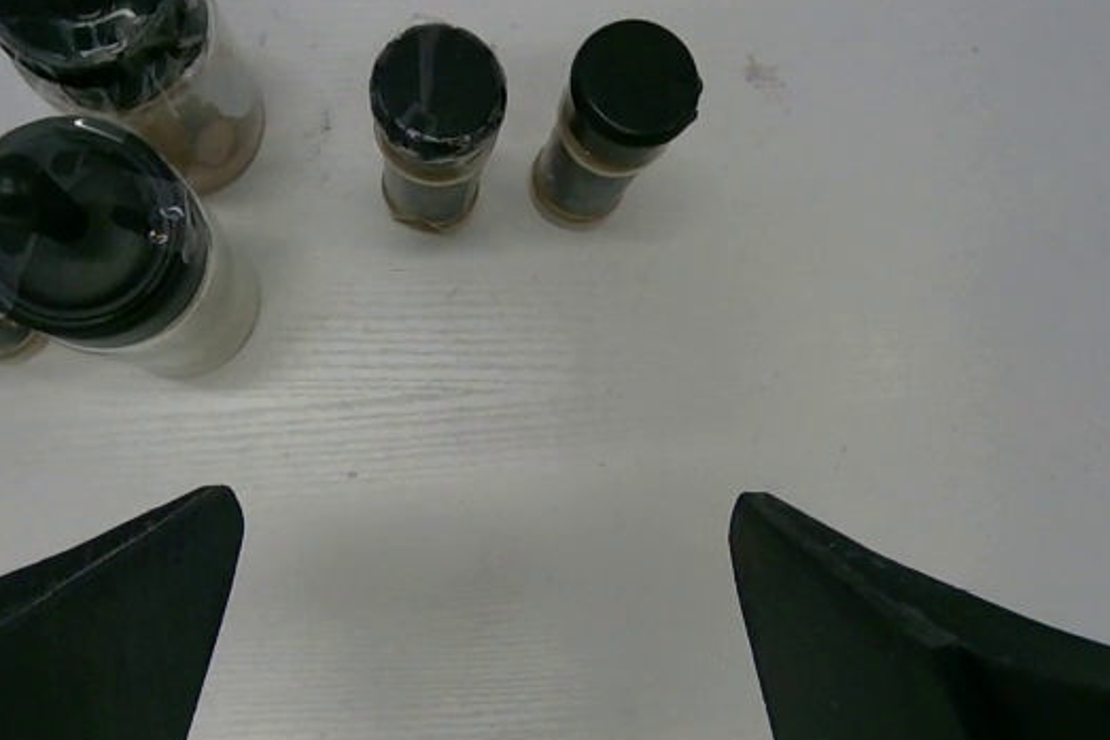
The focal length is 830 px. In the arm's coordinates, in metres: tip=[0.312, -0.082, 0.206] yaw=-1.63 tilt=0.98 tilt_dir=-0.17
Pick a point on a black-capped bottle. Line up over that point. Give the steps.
Black-capped bottle: pixel (96, 7)
Spot straight below the gripper: (429, 495)
Offset right in the picture ≈ -0.099 m
Offset up in the picture ≈ 0.133 m
Picture right, in the arm's axes = (cos(yaw), sin(yaw)) = (cos(-1.63), sin(-1.63)) = (-0.059, -0.998)
Picture up, in the arm's axes = (-sin(yaw), cos(yaw)) = (0.998, -0.059)
Move = offset right × picture right + offset up × picture up = -0.099 × (-0.059, -0.998) + 0.133 × (0.998, -0.059) = (0.139, 0.091) m
Goal = tip + move = (0.312, -0.082) + (0.139, 0.091) = (0.451, 0.009) m
Distance to move = √(0.139² + 0.091²) = 0.166 m
Lined up already (within 0.02 m)? 0.166 ≥ 0.02, so no
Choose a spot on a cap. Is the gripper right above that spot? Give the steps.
Cap: pixel (436, 85)
Spot straight below the gripper: (429, 495)
Offset right in the picture ≈ -0.005 m
Offset up in the picture ≈ 0.121 m
Picture right, in the arm's axes = (cos(yaw), sin(yaw)) = (cos(-1.63), sin(-1.63)) = (-0.059, -0.998)
Picture up, in the arm's axes = (-sin(yaw), cos(yaw)) = (0.998, -0.059)
Move = offset right × picture right + offset up × picture up = -0.005 × (-0.059, -0.998) + 0.121 × (0.998, -0.059) = (0.121, -0.002) m
Goal = tip + move = (0.312, -0.082) + (0.121, -0.002) = (0.433, -0.084) m
Distance to move = √(0.121² + (-0.002)²) = 0.121 m
Lined up (within 0.02 m)? 0.121 ≥ 0.02, so no
